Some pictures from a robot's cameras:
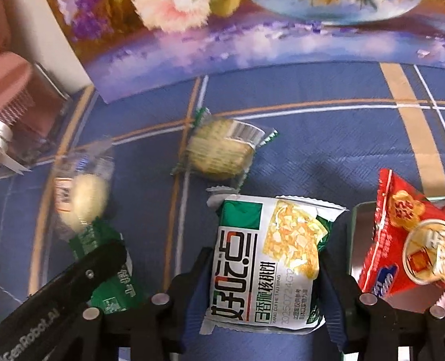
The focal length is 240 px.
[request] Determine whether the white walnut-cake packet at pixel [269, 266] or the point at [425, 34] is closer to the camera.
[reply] the white walnut-cake packet at pixel [269, 266]
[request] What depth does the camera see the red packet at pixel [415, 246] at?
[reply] 0.086 m
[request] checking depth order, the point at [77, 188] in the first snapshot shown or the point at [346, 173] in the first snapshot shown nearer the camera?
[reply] the point at [346, 173] in the first snapshot shown
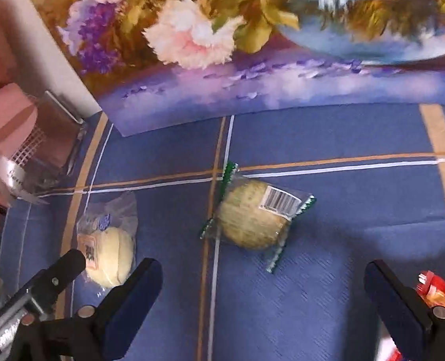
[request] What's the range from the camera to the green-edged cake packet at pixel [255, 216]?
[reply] 0.169 m
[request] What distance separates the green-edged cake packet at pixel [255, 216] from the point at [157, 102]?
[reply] 0.167 m
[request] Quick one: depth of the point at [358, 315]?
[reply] 0.129 m
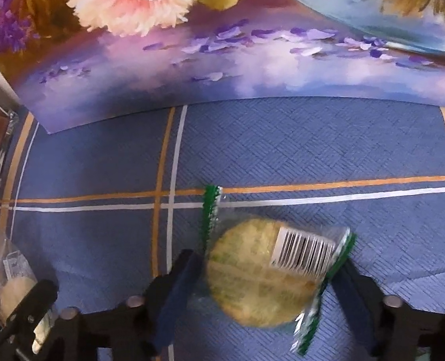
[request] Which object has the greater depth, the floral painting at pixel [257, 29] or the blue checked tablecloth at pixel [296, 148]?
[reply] the blue checked tablecloth
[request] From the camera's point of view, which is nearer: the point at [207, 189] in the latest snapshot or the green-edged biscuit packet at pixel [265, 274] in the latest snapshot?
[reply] the green-edged biscuit packet at pixel [265, 274] in the latest snapshot
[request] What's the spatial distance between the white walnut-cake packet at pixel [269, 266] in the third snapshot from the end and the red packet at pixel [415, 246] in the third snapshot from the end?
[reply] 0.073 m
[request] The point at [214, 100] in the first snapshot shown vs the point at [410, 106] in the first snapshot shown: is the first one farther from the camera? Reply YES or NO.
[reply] YES
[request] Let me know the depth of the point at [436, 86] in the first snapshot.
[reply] 0.163 m
